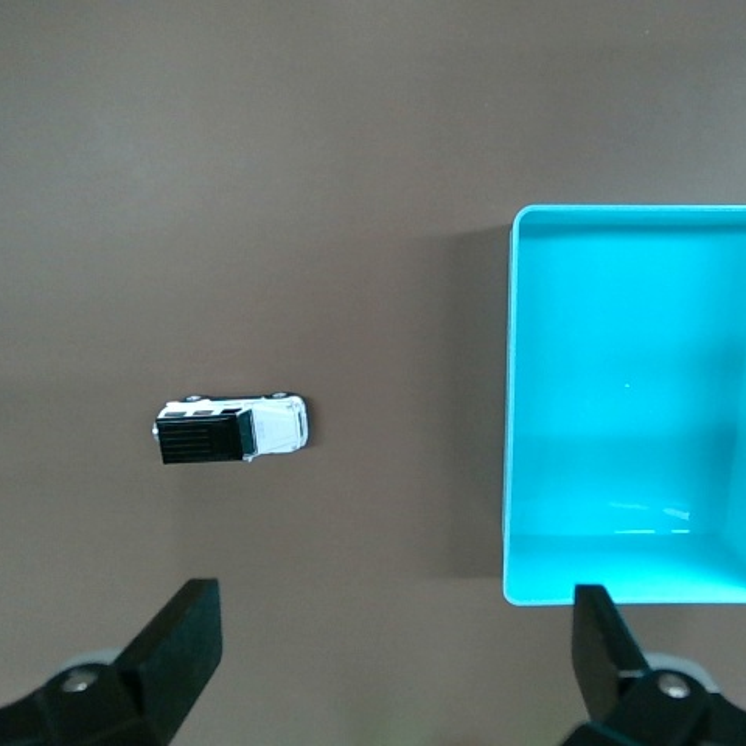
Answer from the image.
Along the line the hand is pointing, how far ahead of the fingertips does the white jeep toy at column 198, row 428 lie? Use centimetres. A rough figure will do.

35

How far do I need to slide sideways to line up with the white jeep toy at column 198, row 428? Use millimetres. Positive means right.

-195

